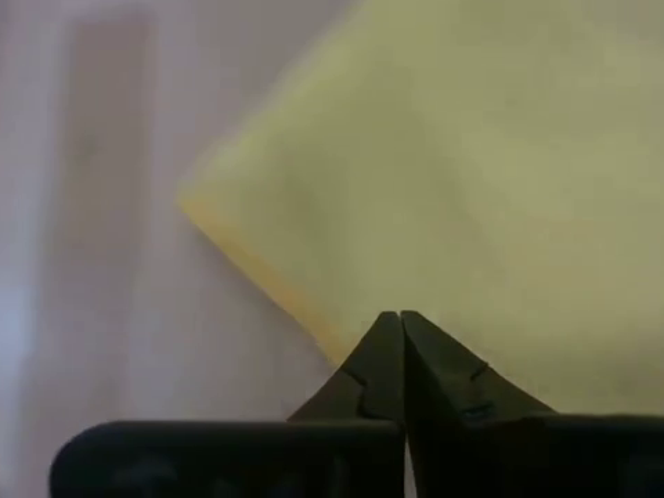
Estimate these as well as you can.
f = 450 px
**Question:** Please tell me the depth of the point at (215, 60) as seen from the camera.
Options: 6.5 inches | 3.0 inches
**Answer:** 6.5 inches

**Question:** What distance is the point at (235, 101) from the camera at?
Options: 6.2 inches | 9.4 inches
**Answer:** 6.2 inches

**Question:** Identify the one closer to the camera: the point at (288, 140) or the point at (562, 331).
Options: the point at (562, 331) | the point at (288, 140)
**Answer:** the point at (562, 331)

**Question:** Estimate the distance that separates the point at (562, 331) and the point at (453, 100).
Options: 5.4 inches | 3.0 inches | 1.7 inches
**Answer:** 3.0 inches

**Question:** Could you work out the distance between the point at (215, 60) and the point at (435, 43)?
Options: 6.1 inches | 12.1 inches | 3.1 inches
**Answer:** 3.1 inches

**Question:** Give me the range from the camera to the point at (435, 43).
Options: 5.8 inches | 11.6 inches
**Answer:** 5.8 inches

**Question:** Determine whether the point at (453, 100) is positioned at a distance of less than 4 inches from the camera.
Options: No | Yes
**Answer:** No

